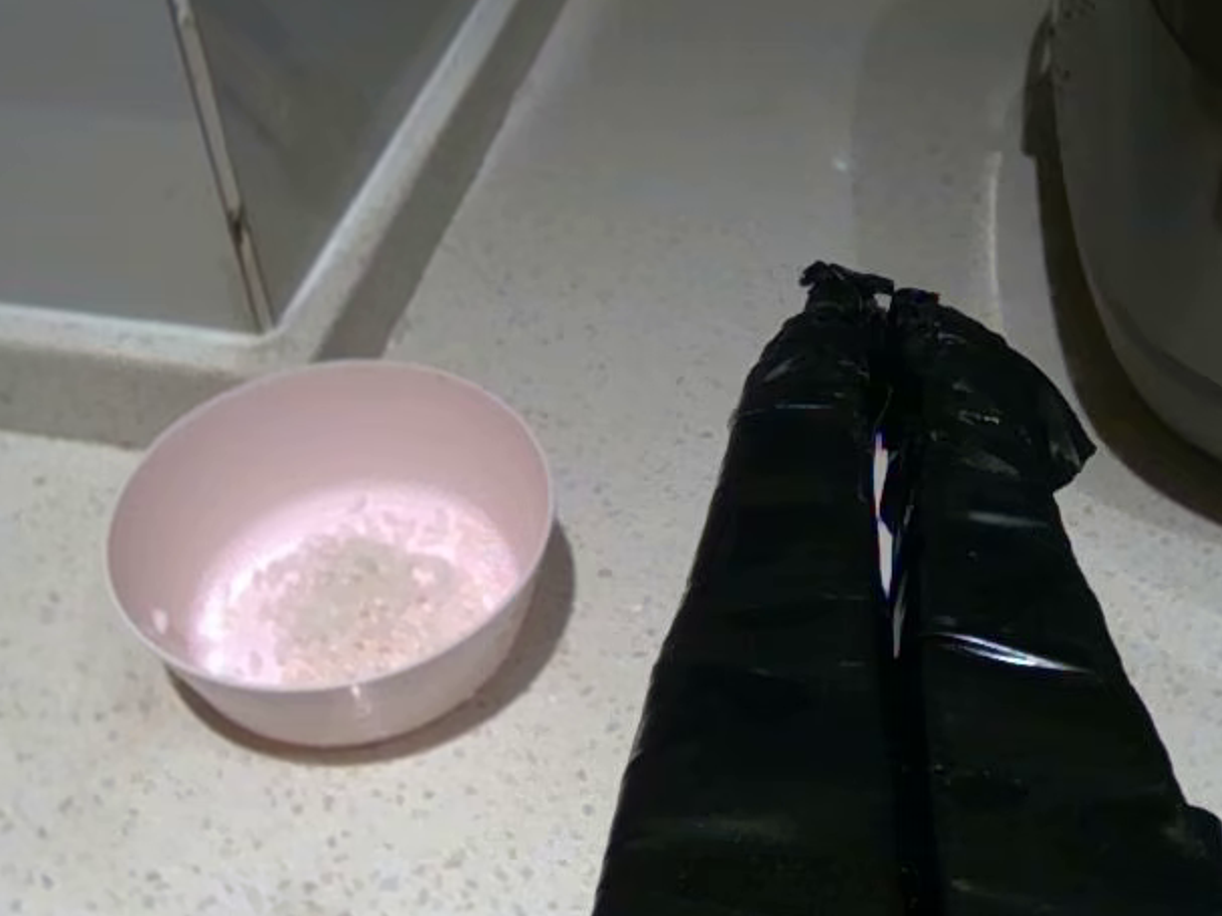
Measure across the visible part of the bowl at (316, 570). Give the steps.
Physical size ≈ 11.7 cm
Endpoints: (262, 735), (386, 363)
Apparent size = √((386 − 262)² + (735 − 363)²) = 392 px
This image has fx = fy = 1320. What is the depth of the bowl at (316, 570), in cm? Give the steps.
Depth = focal length × physical size ÷ apparent size = 1320 × 11.7 ÷ 392 = 39.4 cm
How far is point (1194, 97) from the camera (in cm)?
34.6
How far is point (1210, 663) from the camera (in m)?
0.41
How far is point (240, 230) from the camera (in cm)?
39.9
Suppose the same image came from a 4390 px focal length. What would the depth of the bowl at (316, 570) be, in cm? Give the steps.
Depth = focal length × physical size ÷ apparent size = 4390 × 11.7 ÷ 392 = 131.0 cm
